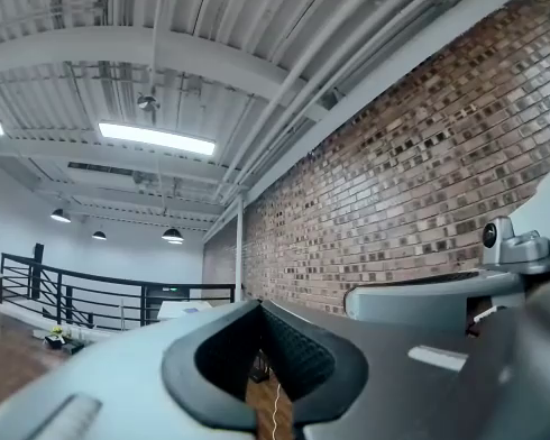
<question>Looking at this photo, would you say point (131, 135) is nearer to the camera than point (137, 112)? True or false?</question>
<answer>true</answer>
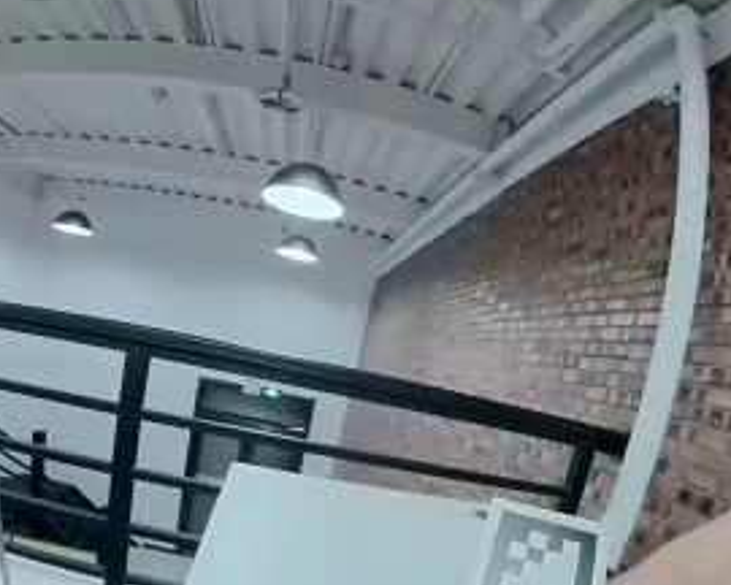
<question>Looking at this photo, would you say the table at (301, 540) is nearer to the camera than point (434, 364)? True or false?</question>
<answer>true</answer>
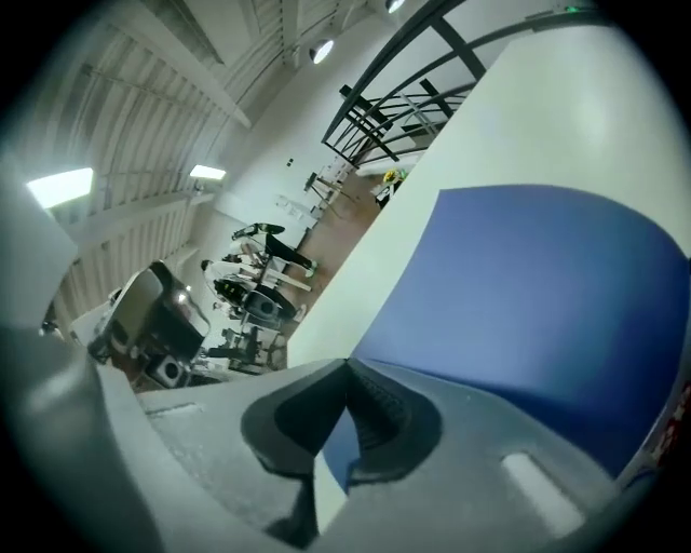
<question>Looking at this photo, would you say point (243, 274) is nearer to the camera than point (294, 197)? True or false?</question>
<answer>true</answer>
